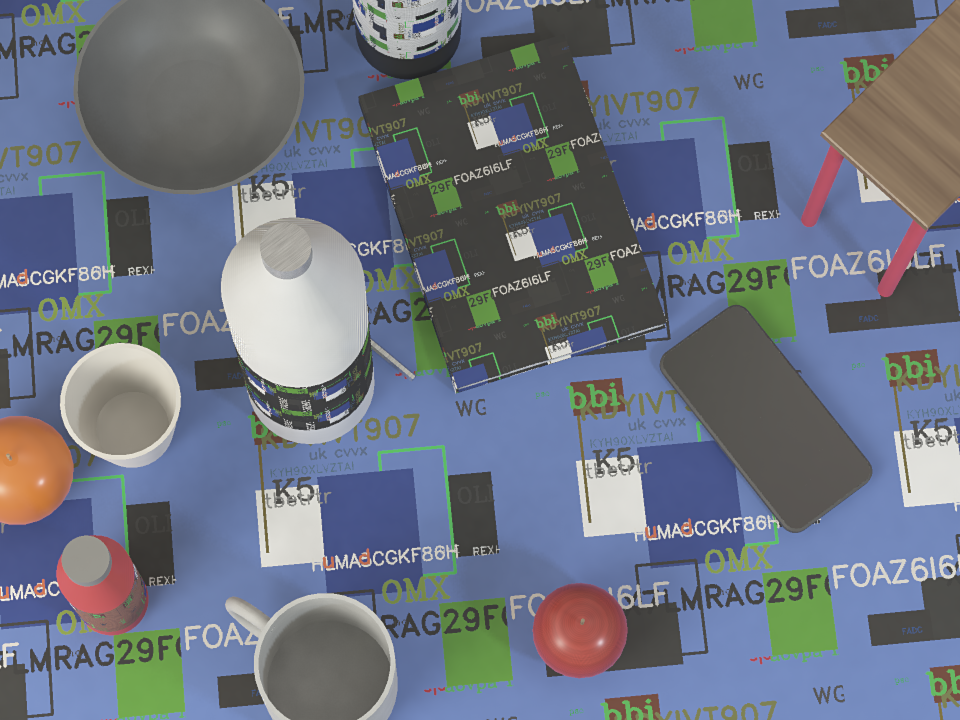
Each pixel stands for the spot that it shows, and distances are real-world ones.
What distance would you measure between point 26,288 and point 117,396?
0.103 meters

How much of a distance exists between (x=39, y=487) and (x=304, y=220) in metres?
0.286

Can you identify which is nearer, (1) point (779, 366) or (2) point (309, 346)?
(2) point (309, 346)

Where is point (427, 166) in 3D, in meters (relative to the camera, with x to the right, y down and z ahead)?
(-0.037, -0.136, 1.921)

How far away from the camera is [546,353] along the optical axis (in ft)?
6.190

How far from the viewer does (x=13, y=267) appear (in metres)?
1.913

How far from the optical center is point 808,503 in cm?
186.7

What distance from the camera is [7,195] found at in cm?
192.6

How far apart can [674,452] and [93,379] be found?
0.400 m

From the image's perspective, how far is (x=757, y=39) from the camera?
1.964 m

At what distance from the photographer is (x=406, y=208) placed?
191.3 centimetres

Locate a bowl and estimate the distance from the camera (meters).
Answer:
[188, 91], 1.944 meters

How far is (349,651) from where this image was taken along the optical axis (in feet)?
6.039

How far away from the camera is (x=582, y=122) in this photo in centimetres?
193.1

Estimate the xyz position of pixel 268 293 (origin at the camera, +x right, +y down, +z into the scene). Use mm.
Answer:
(-126, -40, 1623)

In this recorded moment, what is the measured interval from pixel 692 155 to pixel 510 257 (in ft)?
0.504

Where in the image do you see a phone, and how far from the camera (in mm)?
[765, 418], 1882 mm

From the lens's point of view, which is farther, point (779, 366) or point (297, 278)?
point (779, 366)
